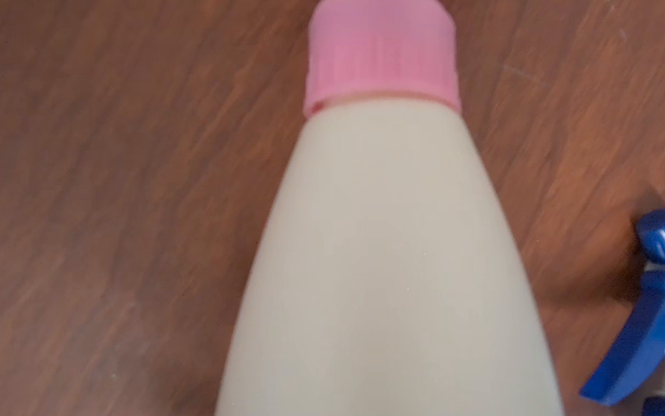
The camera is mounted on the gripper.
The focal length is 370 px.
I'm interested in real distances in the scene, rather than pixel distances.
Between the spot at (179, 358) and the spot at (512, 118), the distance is 12 centimetres.
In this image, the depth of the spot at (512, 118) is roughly 12 centimetres.
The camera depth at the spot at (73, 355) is 11 centimetres.
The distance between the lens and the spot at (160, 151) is 11 centimetres.
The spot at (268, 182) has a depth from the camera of 11 centimetres.
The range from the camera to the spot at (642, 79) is 12 centimetres.
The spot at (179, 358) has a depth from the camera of 11 centimetres.
